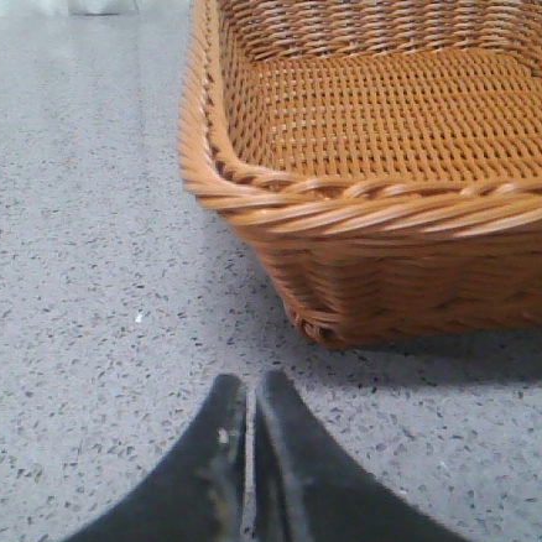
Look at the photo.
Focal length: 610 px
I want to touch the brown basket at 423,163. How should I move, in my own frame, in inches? 3.4 inches right, 0.7 inches up and 7.4 inches forward
